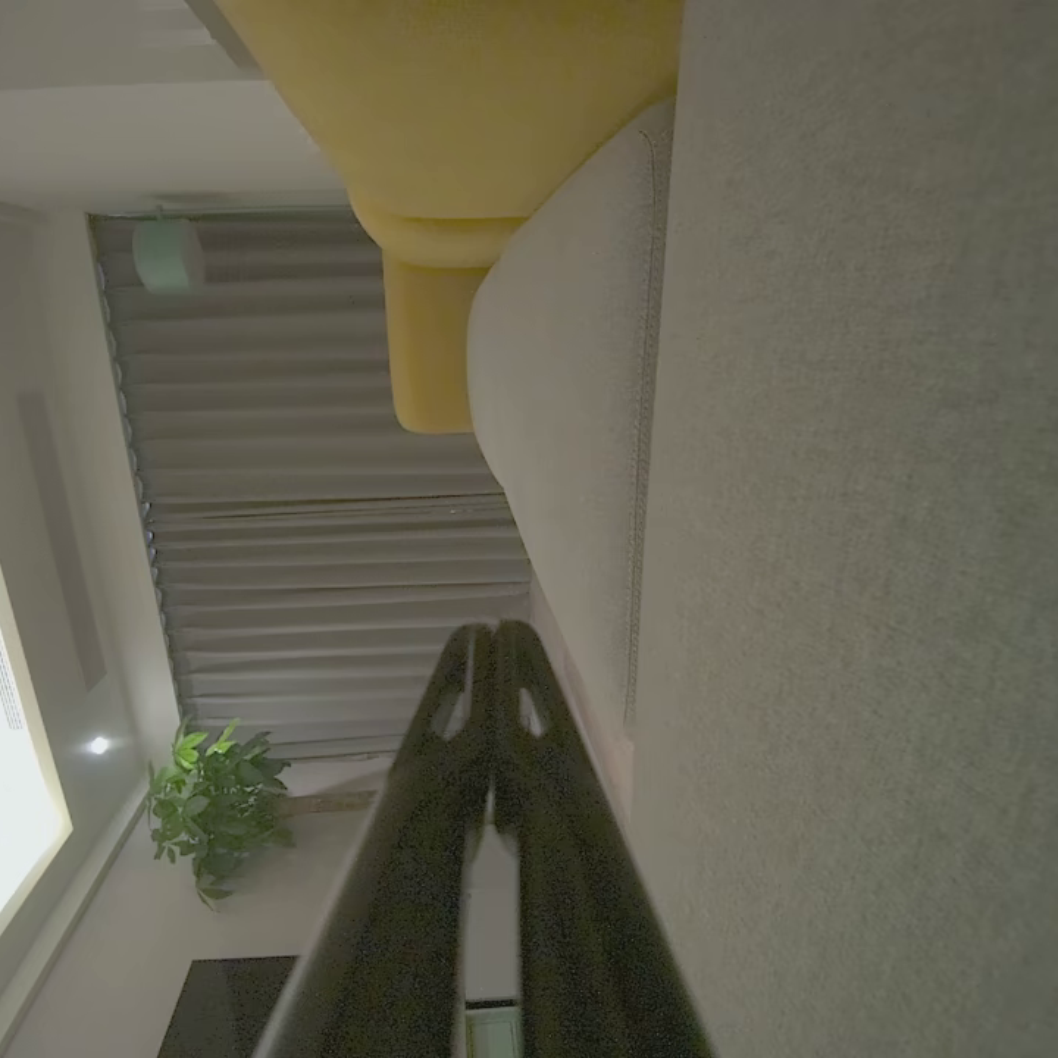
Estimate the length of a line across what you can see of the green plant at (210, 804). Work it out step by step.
True span ≈ 69.0 cm
Opposite edges: (154, 852), (269, 756)
Span in pixels = √((269 - 154)² + (852 - 756)²) = 150 px
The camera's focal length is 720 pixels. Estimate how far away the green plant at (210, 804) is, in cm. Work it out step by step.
Depth = focal length × true span / span in pixels = 720 × 69.0 / 150 = 331.2 cm
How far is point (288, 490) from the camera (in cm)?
381.0
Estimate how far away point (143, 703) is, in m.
4.117
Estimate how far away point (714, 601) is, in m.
0.284
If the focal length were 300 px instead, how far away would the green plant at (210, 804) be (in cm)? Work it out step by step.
Depth = focal length × true span / span in pixels = 300 × 69.0 / 150 = 138.0 cm
